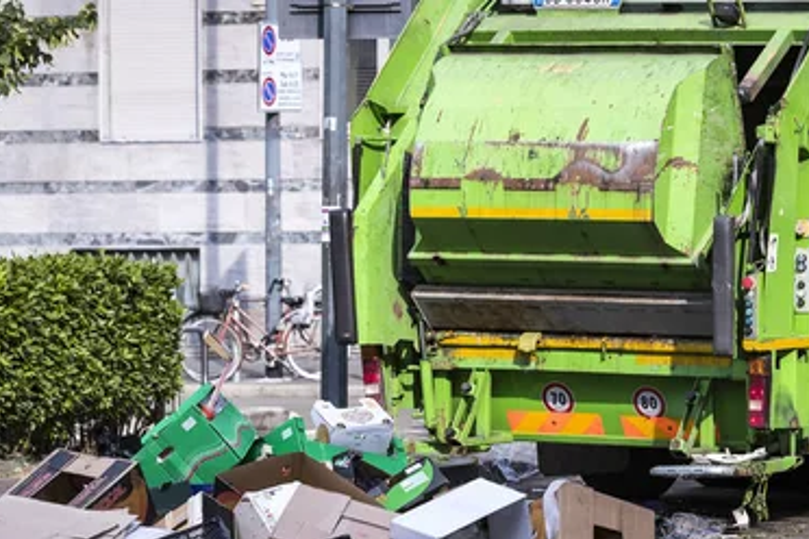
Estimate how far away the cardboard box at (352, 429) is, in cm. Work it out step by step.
Edge pixels: (310, 423), (393, 423)
Physical size ≈ 38.8 cm
Size in the image = 393 - 310 = 83 px
Focal length ≈ 3140 px
Distance = focal length * physical size / size in the image = 3140 * 38.8 / 83 = 1467.9 cm
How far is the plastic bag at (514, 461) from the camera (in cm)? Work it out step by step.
Edge pixels: (484, 463), (537, 463)
Physical size ≈ 30.6 cm
Size in the image = 537 - 484 = 53 px
Distance = focal length * physical size / size in the image = 3140 * 30.6 / 53 = 1812.9 cm
